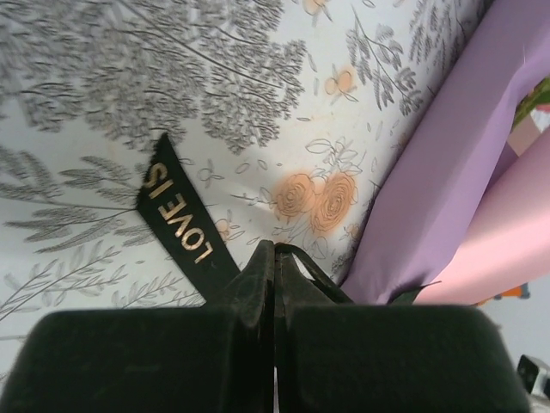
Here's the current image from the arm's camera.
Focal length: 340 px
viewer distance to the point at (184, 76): 4.8 inches
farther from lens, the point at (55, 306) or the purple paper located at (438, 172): the purple paper located at (438, 172)
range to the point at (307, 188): 7.7 inches
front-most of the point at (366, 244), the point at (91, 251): the point at (91, 251)
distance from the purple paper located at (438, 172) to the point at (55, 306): 9.2 inches
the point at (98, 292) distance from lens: 5.3 inches
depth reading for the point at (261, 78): 5.7 inches
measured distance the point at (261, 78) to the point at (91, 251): 3.8 inches
